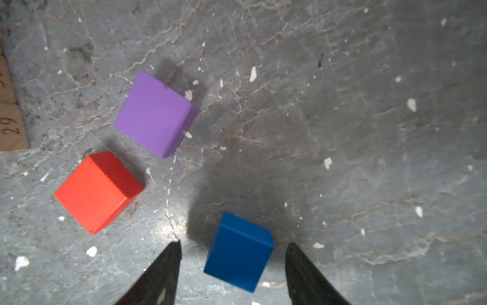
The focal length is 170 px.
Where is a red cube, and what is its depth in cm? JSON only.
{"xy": [97, 192], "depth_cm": 8.9}
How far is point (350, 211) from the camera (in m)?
0.099
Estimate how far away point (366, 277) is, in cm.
10.4
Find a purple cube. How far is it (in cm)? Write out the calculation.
Location: (155, 113)
Edge pixels: (136, 142), (171, 89)
Apparent span = √((171 − 136)² + (142 − 89)²) = 64 px
Real span ≈ 3.0 cm
Depth = focal length × real span / apparent span = 170 × 3.0 / 64 = 8.0 cm
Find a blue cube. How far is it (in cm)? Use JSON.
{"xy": [238, 253], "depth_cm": 9.0}
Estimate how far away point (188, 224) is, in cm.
10.5
